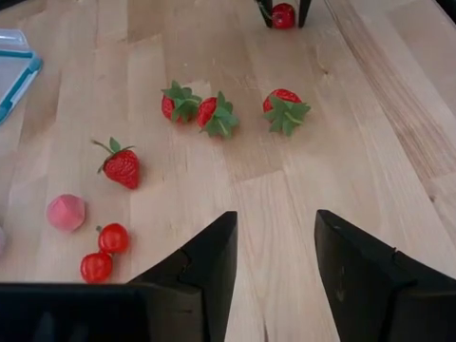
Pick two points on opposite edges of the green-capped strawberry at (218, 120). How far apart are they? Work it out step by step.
True span ~ 3.8 cm
Edge pixels: (206, 99), (228, 137)
Span in the image = sqrt((228 - 206)**2 + (137 - 99)**2) = 44 px
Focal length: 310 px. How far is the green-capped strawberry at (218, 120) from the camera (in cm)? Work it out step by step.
Depth = focal length * true span / span in the image = 310 * 3.8 / 44 = 26.8 cm
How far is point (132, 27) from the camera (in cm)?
39.7
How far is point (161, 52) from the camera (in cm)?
36.0
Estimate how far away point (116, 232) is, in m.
0.248
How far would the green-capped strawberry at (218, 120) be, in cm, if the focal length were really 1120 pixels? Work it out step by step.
Depth = focal length * true span / span in the image = 1120 * 3.8 / 44 = 96.7 cm
